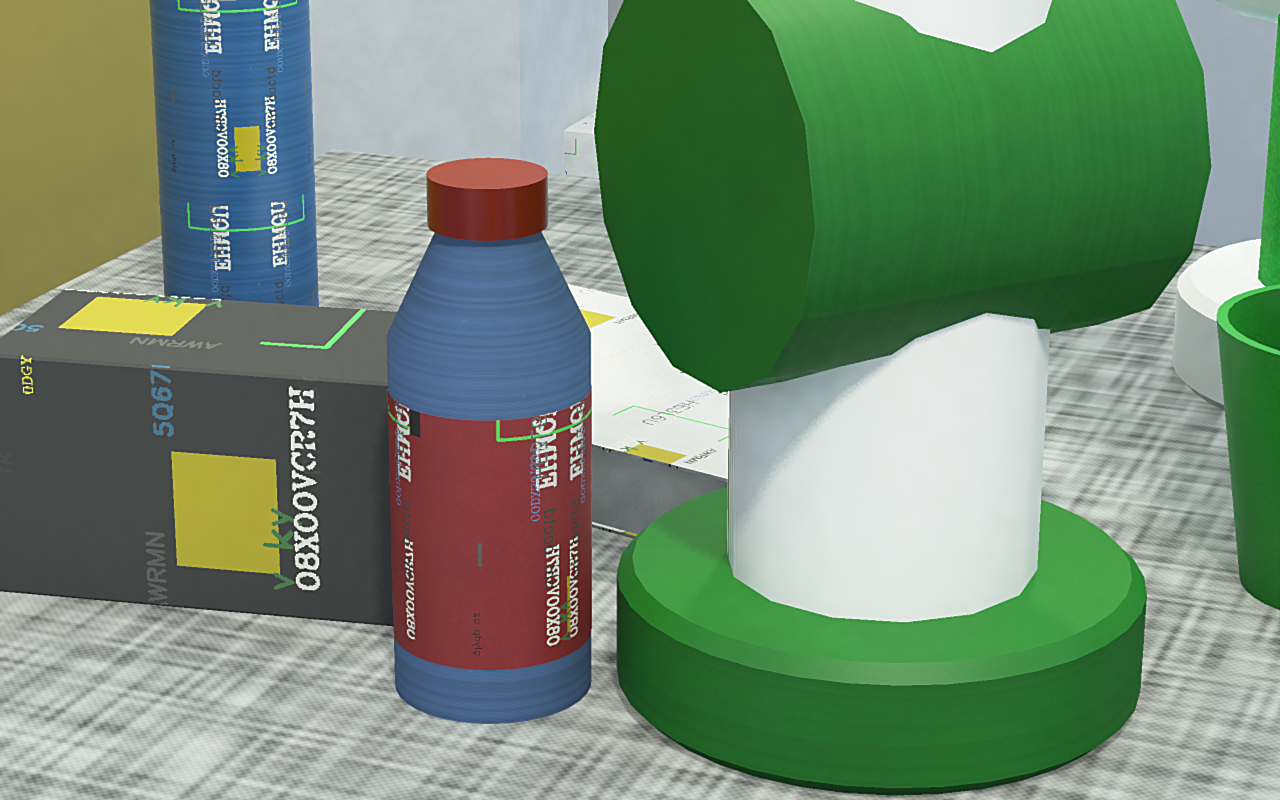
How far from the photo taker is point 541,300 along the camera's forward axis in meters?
0.720

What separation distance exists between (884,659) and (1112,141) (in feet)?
0.439

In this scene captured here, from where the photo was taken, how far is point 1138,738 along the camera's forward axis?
0.739 metres

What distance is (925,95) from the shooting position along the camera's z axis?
665mm

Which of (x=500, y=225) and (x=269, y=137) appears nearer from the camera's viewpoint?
(x=500, y=225)

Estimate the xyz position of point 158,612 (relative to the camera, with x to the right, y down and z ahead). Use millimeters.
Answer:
(-133, 59, 810)

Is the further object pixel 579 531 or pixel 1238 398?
pixel 1238 398

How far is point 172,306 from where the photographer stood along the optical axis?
2.756 feet

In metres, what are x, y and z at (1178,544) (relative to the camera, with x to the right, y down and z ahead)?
(0.158, 0.042, 0.861)

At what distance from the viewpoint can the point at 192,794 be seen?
707 millimetres

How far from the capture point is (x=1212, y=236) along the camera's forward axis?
13.933 feet

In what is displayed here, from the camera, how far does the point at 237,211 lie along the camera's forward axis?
983 millimetres

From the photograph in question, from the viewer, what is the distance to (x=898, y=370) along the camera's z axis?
699mm

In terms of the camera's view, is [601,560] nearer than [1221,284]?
Yes

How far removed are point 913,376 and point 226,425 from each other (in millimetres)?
200

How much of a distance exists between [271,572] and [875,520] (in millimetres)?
183

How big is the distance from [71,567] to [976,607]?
0.844 ft
